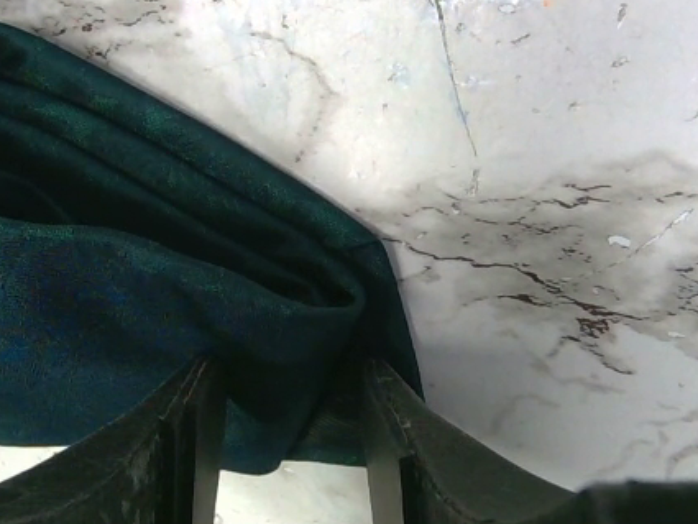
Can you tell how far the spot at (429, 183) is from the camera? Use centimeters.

Approximately 13.2cm

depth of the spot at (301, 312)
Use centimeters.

Approximately 13.1cm

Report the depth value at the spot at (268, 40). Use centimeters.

Approximately 13.6cm

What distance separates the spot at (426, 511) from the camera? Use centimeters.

Approximately 6.3cm

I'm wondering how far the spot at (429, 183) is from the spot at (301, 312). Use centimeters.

Approximately 3.7cm

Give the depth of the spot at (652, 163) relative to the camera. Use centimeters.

Approximately 11.5cm

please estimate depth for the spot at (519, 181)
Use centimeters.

Approximately 12.5cm

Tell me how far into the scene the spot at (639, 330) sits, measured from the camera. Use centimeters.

Approximately 12.5cm

